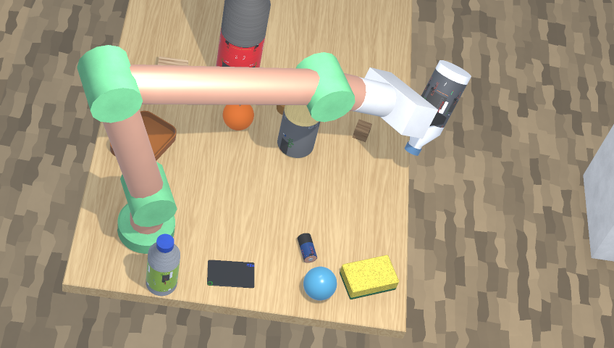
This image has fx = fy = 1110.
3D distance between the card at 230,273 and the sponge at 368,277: 0.25 m
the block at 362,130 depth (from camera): 2.23 m
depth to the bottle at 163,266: 1.90 m
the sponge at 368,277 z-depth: 2.03 m
